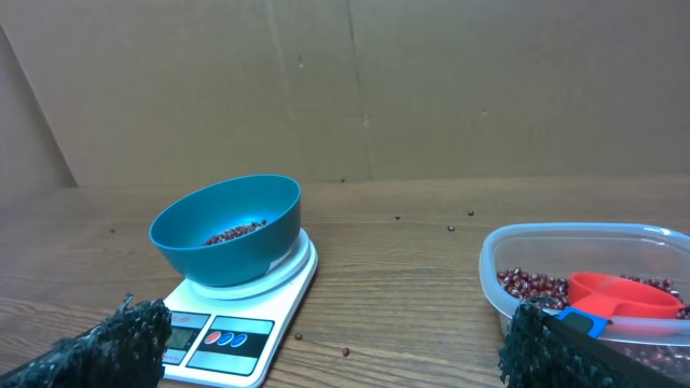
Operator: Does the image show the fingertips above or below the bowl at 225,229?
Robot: below
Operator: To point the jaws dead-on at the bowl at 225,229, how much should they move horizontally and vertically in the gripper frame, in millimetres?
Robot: 157 mm left, then 166 mm down
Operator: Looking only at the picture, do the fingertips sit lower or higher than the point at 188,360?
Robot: higher
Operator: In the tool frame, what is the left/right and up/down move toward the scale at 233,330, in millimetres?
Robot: 105 mm left, then 187 mm down
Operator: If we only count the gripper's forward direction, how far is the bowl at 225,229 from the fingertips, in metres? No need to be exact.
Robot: 0.33 m
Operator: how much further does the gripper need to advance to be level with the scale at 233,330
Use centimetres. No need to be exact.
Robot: 18 cm
